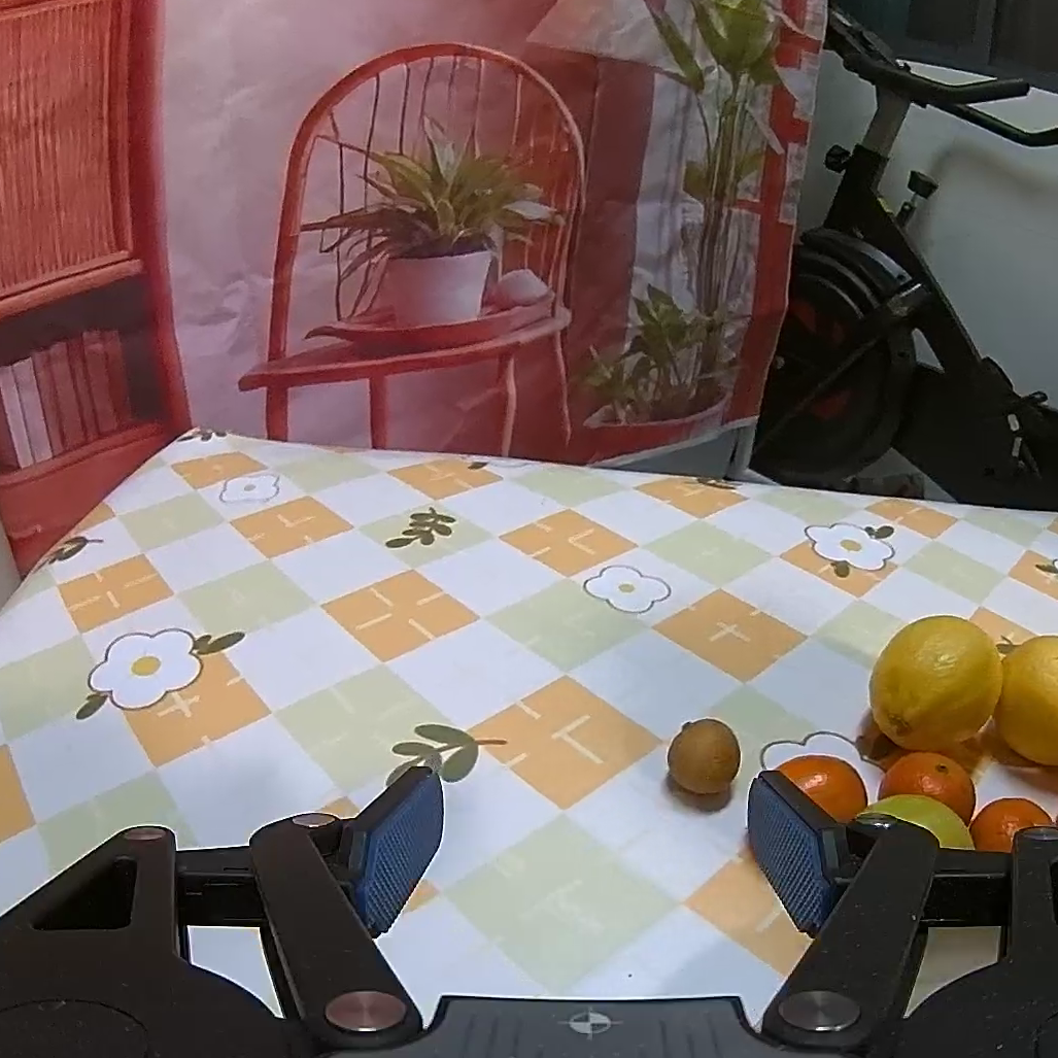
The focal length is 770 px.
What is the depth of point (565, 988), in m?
0.21
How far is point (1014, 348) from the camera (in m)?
1.32
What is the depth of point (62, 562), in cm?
36.7
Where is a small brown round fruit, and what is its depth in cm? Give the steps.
Pixel: (707, 750)
Opposite edges: (703, 719), (703, 794)
Size in pixels = 794 − 719 = 75 px
True size ≈ 2.8 cm
Distance = focal length × true size ÷ size in pixels = 770 × 2.8 ÷ 75 = 28.7 cm
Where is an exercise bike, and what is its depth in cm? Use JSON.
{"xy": [850, 391], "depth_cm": 136.0}
